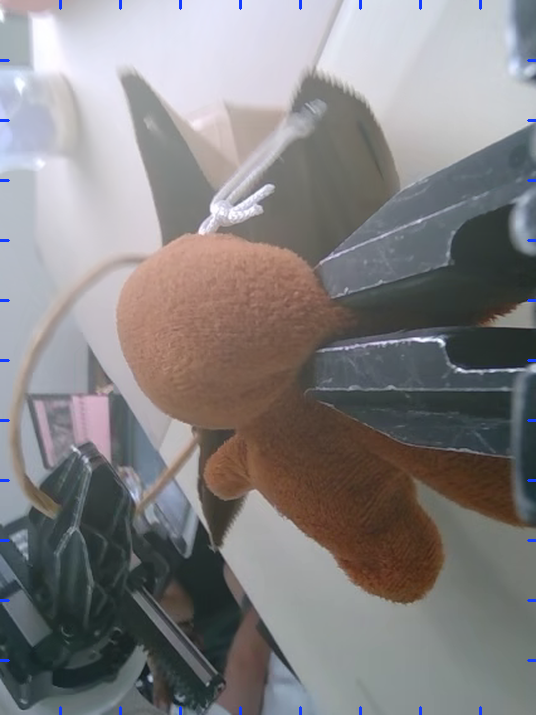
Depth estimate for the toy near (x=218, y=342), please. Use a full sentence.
In camera coordinates, the toy near (x=218, y=342) has a depth of 8.1 cm.
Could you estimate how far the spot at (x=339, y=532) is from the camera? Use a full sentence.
Seen from the camera, the spot at (x=339, y=532) lies at a depth of 11.9 cm.
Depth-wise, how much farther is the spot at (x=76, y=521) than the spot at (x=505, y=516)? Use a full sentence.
Subtracting the depth of the spot at (x=505, y=516) from that of the spot at (x=76, y=521) gives 3.5 cm.
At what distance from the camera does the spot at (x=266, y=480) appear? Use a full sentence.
The camera is separated from the spot at (x=266, y=480) by 12.5 cm.
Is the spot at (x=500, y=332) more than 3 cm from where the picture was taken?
yes
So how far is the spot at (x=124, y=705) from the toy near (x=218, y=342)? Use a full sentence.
The distance from the spot at (x=124, y=705) to the toy near (x=218, y=342) is 22.0 cm.
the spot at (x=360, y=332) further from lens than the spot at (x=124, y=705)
no
